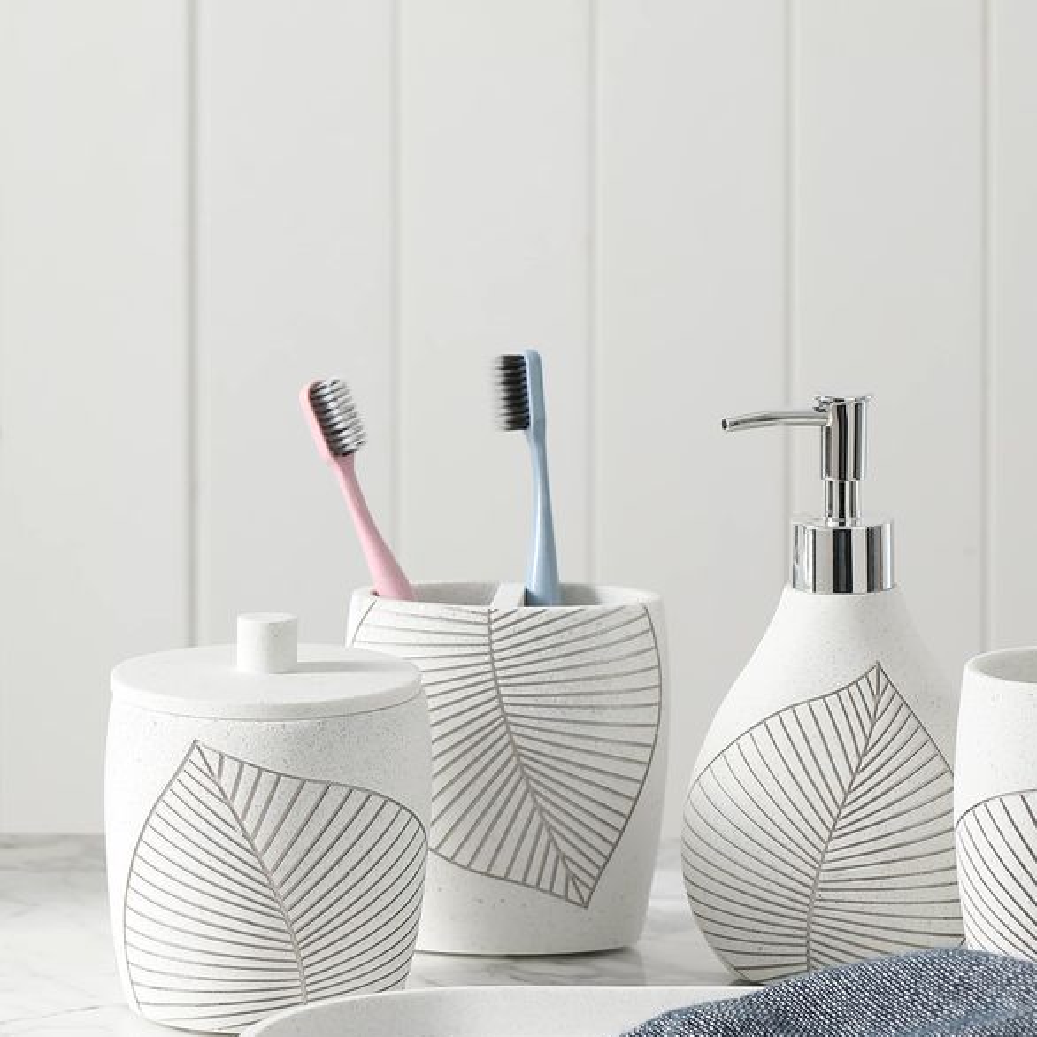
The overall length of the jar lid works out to nine centimetres.
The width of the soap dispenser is eight centimetres.
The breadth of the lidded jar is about ten centimetres.
